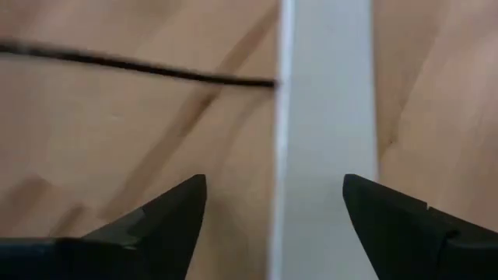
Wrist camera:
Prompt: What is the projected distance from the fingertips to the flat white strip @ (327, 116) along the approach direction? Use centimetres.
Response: 3.2 cm forward.

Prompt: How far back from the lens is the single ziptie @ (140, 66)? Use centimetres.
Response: The depth is 11.7 cm.

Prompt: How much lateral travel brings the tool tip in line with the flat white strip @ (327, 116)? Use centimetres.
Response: It's 3.0 cm to the right.

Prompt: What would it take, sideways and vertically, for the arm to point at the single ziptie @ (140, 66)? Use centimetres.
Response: Go 6.2 cm to the left and 4.9 cm up.

